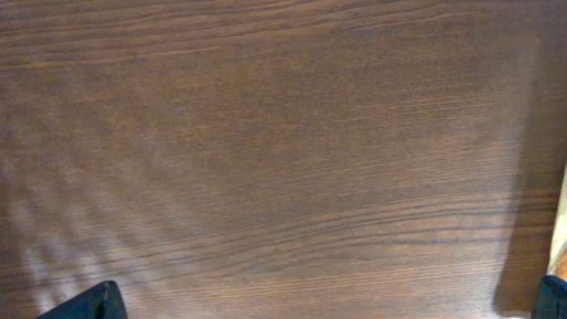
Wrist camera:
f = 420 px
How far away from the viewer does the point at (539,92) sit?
0.271m
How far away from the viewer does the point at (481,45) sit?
0.270m
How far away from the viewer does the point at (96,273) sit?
0.344m
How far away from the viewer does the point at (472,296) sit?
0.308m
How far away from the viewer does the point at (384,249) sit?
0.309m
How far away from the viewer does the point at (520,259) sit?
0.297m
